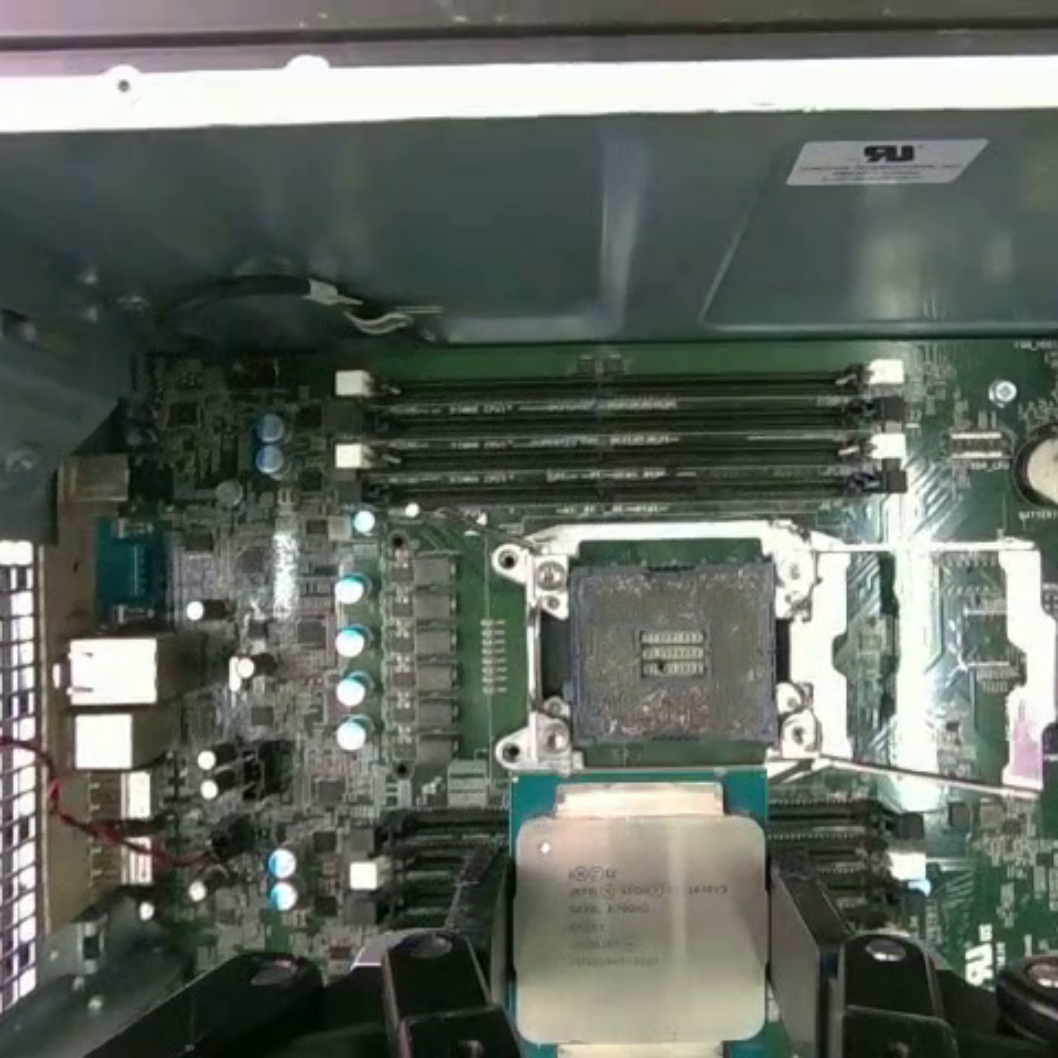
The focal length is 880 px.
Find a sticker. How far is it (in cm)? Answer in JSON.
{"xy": [834, 164], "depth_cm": 14.7}
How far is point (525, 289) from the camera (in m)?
0.215
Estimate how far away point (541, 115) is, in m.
0.108
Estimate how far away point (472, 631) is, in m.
0.255
